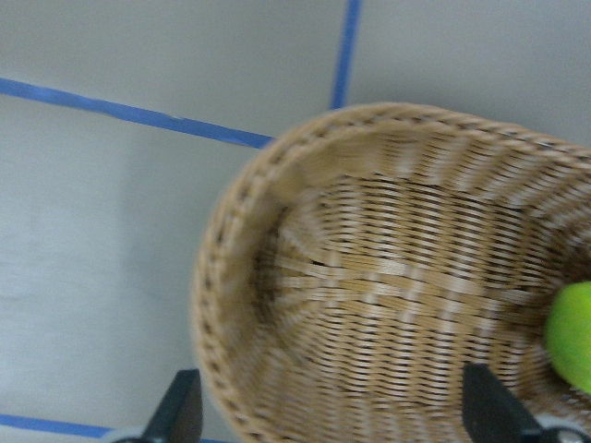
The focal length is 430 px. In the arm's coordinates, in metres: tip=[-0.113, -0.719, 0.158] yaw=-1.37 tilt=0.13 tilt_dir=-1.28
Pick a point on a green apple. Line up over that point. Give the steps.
Green apple: at (569, 318)
Spot straight below the gripper: (289, 286)
Gap right in the image ≈ 0.186 m
Gap up in the image ≈ -0.023 m
Image right, in the arm's axes = (cos(yaw), sin(yaw)) = (cos(-1.37), sin(-1.37)) = (0.199, -0.980)
Image up, in the arm's axes = (-sin(yaw), cos(yaw)) = (0.980, 0.199)
Move = gap right × image right + gap up × image up = 0.186 × (0.199, -0.980) + (-0.023) × (0.980, 0.199) = (0.014, -0.187) m
Target = tip + move = (-0.113, -0.719) + (0.014, -0.187) = (-0.099, -0.906) m
Length of the move = √(0.014² + (-0.187)²) = 0.188 m
Lined up to begin with (within 0.02 m)? 0.188 ≥ 0.02, so no
